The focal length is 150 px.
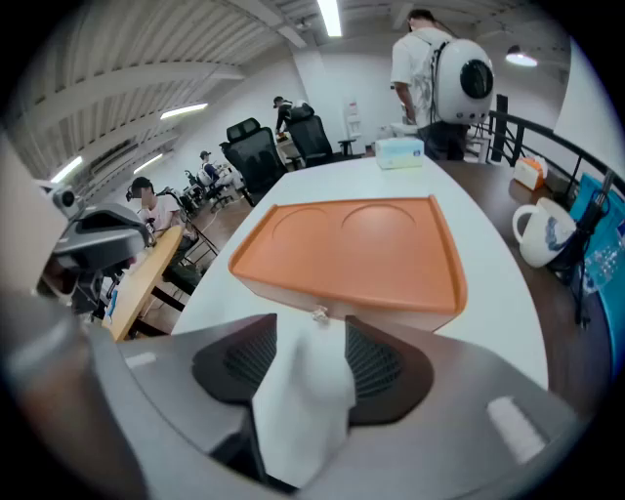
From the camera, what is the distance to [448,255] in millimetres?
103

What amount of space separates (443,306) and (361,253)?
8.6 cm

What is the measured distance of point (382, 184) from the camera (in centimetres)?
36.1

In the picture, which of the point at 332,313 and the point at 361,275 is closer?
the point at 361,275

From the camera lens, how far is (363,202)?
0.192 m

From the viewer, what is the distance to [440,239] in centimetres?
11.8

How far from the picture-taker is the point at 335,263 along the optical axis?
0.147 meters

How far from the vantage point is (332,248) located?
0.161 meters

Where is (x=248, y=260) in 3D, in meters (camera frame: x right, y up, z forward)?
(-0.088, -0.019, 0.192)

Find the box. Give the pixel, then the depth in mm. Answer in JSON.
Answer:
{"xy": [351, 250], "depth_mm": 151}

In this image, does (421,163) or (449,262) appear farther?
(421,163)

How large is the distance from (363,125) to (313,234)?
12.289ft

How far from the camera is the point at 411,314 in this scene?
10.0 centimetres

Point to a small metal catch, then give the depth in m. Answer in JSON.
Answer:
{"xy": [318, 315], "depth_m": 0.155}

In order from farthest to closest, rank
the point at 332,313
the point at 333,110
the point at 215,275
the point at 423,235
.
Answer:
the point at 333,110 → the point at 215,275 → the point at 332,313 → the point at 423,235

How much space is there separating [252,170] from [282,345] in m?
1.628

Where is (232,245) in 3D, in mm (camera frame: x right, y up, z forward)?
(-208, 3, 358)

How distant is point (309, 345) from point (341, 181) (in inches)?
17.33

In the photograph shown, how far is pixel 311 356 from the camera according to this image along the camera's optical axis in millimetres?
147

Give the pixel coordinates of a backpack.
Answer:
(435, 68)
